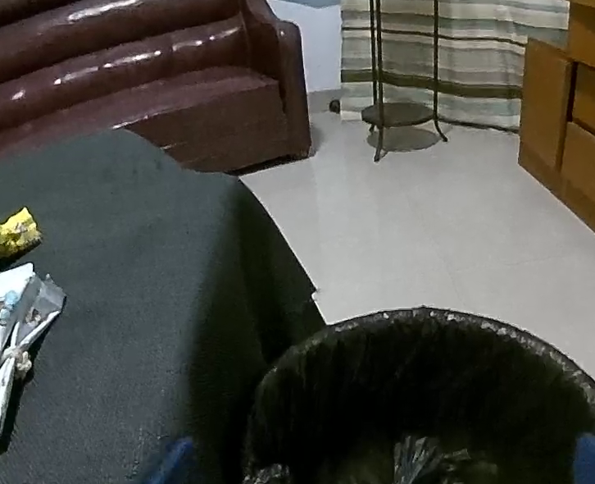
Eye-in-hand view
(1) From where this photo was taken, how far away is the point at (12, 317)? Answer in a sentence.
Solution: The depth of the point at (12, 317) is 0.22 m.
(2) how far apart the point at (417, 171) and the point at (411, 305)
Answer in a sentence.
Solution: Going straight from the point at (417, 171) to the point at (411, 305) covers 0.74 m.
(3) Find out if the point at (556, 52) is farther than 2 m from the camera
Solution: no
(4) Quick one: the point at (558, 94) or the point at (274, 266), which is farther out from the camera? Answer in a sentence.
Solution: From the camera's viewpoint, the farther of the point at (274, 266) and the point at (558, 94) is the point at (558, 94).
